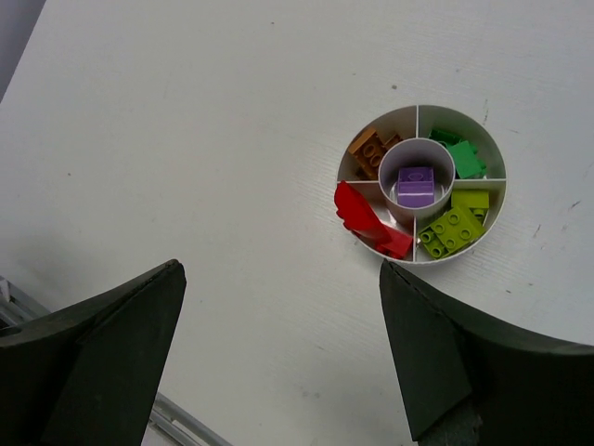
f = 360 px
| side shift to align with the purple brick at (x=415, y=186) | Right: 11cm |
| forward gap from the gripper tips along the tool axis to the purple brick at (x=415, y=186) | 16cm |
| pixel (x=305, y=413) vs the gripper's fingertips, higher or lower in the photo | Lower |
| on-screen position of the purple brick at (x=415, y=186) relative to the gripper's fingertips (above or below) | Above |
